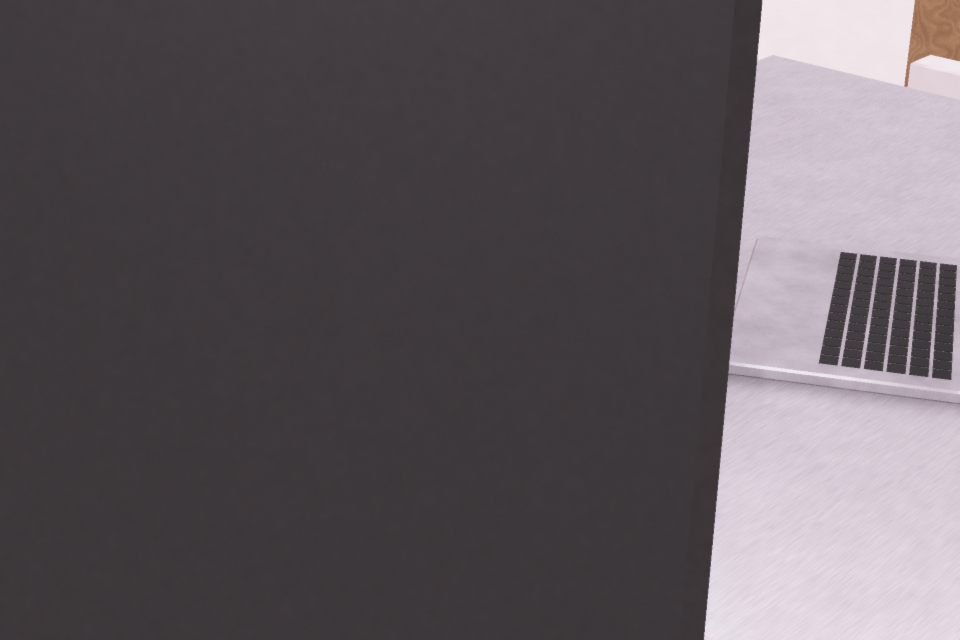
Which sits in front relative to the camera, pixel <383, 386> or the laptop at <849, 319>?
pixel <383, 386>
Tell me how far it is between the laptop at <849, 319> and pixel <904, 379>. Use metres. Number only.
0.12
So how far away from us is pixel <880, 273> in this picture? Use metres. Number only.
1.85
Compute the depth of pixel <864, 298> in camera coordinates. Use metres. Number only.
1.79
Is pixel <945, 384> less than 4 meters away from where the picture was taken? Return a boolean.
True
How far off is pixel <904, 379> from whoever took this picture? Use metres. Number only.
1.64
